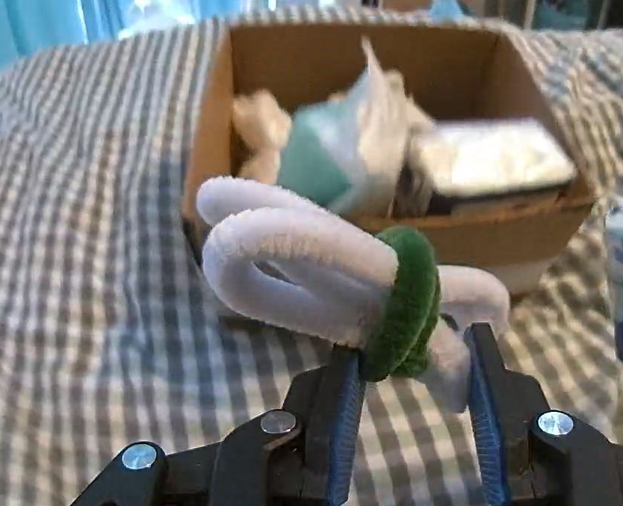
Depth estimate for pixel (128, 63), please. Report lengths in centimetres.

About 48.8 cm.

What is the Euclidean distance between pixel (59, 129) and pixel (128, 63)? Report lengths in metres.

About 0.127 m.

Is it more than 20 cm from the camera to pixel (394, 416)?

yes

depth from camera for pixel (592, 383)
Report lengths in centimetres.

It's 23.8 cm away.

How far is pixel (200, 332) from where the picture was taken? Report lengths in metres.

0.286 m from the camera.

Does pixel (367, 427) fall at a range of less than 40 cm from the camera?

yes

